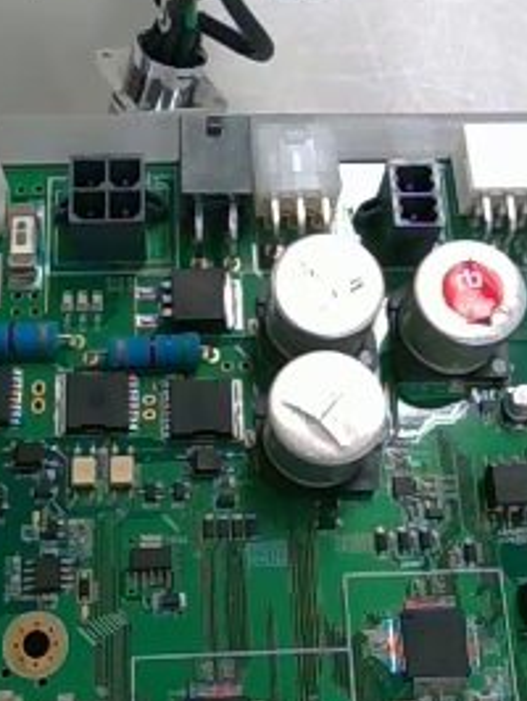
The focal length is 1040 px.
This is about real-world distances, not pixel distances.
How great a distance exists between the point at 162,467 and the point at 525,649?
62 mm

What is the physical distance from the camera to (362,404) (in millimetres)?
154

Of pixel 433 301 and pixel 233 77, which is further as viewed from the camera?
pixel 233 77

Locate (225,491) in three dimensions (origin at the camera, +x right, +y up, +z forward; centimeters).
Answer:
(-0.6, -2.2, 16.4)

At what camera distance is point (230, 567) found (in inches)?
6.26

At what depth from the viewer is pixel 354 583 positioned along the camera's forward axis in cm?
16.0

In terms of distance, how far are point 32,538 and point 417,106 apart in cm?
26.4

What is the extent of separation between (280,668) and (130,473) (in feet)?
0.122

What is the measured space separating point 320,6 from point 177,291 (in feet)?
0.826

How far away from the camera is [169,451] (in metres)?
0.165

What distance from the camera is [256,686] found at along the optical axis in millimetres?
153

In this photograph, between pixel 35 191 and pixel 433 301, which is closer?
pixel 433 301

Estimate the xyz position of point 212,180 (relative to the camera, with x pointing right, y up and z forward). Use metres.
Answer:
(-0.009, 0.028, 0.171)

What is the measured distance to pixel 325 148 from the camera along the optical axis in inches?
7.06

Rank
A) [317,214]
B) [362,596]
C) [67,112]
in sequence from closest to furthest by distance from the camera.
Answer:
[362,596], [317,214], [67,112]

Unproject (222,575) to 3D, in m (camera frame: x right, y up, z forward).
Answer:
(-0.006, -0.034, 0.158)

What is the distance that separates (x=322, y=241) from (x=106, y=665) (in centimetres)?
7.2

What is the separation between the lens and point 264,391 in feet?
0.558

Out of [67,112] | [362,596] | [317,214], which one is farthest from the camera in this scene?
[67,112]

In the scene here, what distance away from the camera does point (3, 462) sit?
163 mm

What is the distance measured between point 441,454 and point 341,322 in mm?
29

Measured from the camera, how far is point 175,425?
0.166 m

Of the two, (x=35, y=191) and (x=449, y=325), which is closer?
(x=449, y=325)
